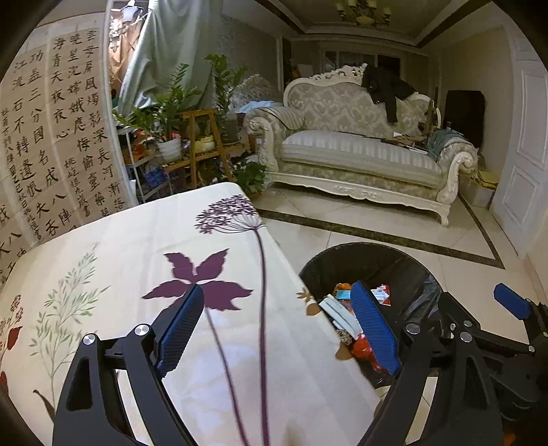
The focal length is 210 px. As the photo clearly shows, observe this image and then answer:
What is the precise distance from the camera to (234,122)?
125.1 centimetres

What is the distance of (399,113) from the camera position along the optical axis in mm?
1512

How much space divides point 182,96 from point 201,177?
1.888 feet

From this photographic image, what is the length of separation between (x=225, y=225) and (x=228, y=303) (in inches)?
5.66

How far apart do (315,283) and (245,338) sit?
225 mm

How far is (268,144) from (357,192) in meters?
0.788

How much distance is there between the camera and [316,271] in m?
0.379

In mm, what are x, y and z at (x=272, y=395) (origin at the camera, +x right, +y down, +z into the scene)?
(-4, 136, 136)

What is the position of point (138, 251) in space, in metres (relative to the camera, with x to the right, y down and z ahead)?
(-0.223, 0.034, 0.285)

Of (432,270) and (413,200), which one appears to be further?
(413,200)

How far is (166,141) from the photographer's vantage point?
1087 mm

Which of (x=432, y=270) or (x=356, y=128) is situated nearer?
(x=432, y=270)

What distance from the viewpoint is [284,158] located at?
1.580 m

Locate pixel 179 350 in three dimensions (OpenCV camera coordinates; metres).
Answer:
(-0.043, 0.052, 0.074)

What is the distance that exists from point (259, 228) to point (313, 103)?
6.510 feet

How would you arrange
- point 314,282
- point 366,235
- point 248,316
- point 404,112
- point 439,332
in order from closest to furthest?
1. point 248,316
2. point 439,332
3. point 314,282
4. point 366,235
5. point 404,112

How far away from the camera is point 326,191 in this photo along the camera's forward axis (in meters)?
1.602

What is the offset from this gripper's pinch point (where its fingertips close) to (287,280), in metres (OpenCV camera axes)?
(0.013, 0.023, 0.107)

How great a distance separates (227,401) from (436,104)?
2.416 meters

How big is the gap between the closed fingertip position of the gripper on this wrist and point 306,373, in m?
0.094

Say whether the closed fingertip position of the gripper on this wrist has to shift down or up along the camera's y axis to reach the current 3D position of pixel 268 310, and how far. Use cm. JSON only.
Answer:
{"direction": "down", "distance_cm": 4.8}

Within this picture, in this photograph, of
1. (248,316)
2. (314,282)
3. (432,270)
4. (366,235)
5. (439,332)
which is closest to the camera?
(248,316)

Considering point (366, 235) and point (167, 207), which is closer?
point (167, 207)

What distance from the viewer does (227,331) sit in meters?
0.187

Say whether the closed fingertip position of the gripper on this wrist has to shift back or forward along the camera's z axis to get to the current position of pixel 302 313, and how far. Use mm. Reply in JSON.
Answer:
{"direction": "forward", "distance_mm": 71}

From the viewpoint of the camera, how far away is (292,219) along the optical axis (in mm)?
1456

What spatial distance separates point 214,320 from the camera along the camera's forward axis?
0.647 ft
